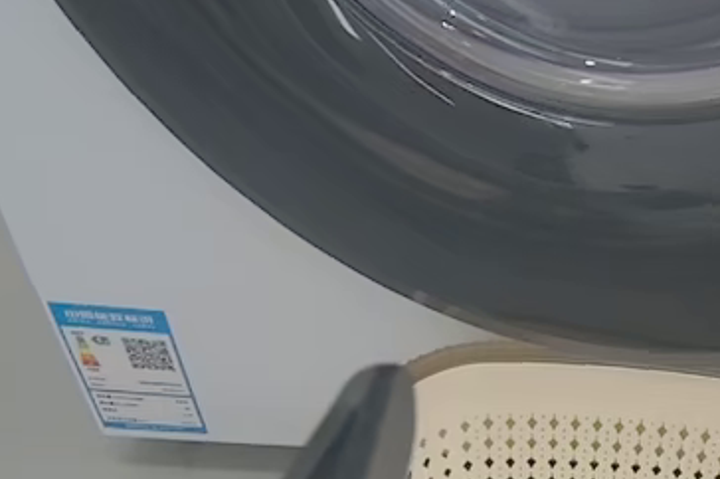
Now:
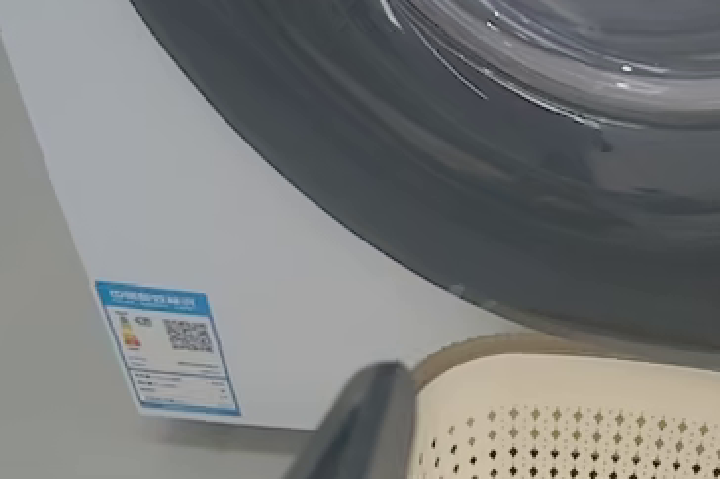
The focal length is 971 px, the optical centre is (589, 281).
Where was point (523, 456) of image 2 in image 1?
[499, 466]
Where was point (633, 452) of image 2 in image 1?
[612, 458]
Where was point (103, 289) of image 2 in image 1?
[57, 310]
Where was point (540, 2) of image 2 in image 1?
[499, 1]
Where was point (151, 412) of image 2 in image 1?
[114, 433]
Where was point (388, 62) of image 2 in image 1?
[340, 68]
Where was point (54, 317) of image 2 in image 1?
[14, 336]
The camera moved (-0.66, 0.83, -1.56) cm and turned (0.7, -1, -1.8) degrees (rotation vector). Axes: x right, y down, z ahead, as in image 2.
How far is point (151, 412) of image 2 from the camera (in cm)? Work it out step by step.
Same point in image 1: (114, 433)
Lens distortion: small
Without the rotation = (114, 433) rotated by (-0.7, 1, 1.8) degrees = (129, 429)
Disparity in x = 129 − 151 = -22 px
Pixels from centre = 129 − 589 = -460 px
Depth = (focal length × move right − pixels from centre × move ahead) / disparity = (971 × (-0.66) − (-460) × (-1.56)) / (-22) = (-640.86 − 717.6) / (-22) = -1358.46 / (-22) = 61.7 cm
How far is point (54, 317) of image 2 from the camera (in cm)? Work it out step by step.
Same point in image 1: (14, 336)
Lens distortion: too large to triangulate
Estimated depth ≈ 70.3 cm
